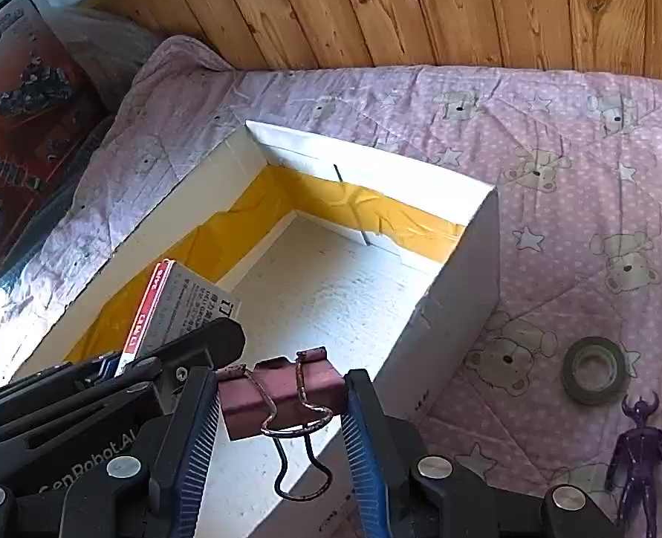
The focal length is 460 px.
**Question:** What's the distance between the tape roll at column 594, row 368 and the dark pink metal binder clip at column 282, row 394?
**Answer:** About 25.5 cm.

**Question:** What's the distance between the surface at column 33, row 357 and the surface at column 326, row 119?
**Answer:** About 41.6 cm.

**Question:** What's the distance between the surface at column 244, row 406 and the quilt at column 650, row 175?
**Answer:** About 41.4 cm.

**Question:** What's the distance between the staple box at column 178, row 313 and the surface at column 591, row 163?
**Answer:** About 38.4 cm.

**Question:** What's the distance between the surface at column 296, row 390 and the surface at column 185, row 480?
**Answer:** About 4.2 cm.

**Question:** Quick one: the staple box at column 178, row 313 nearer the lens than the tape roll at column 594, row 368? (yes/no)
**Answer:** Yes.

